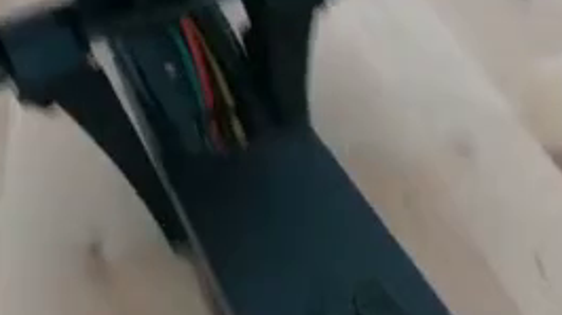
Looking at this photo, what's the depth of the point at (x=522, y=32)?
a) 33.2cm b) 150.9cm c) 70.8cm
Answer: a
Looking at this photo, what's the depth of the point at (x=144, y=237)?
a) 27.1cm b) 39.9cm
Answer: a
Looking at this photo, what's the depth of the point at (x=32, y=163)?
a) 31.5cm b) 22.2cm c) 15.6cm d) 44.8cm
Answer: a
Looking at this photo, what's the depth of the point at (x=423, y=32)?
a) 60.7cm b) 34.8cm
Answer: b
